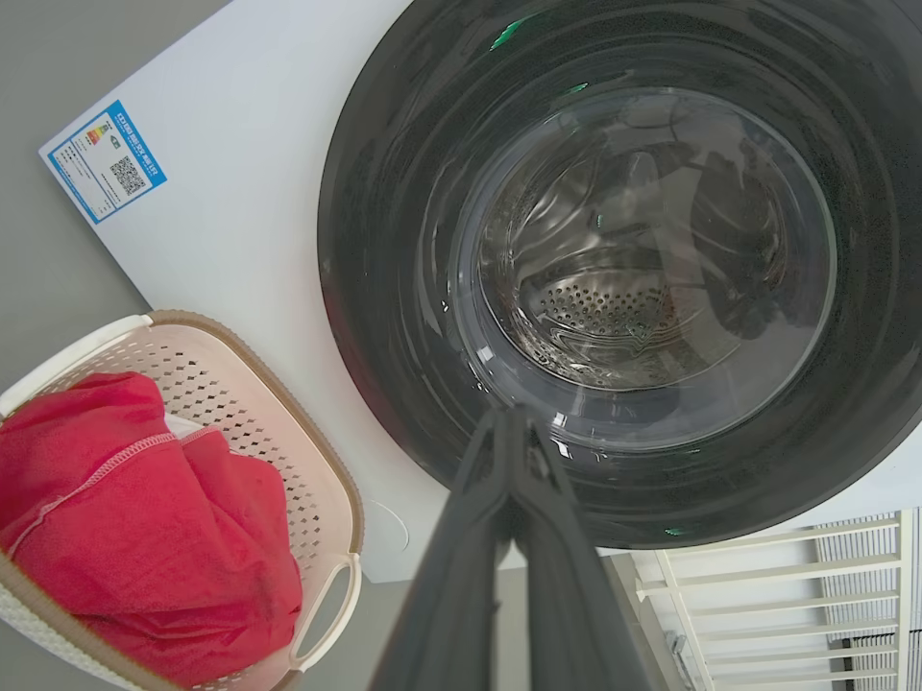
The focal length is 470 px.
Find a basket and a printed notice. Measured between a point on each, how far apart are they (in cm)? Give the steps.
Basket: at (223, 392), depth ~ 40.3 cm
Printed notice: at (104, 161), depth ~ 37.0 cm
Difference across the image ~ 20.9 cm
Depth difference = 40.3 - 37.0 = 3.3 cm
Distance = sqrt(difference across the image**2 + depth difference**2) = sqrt(20.9**2 + 3.3**2) = 21.2 cm
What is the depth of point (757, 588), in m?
1.434
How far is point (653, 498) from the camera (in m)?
0.407
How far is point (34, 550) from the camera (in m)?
0.251
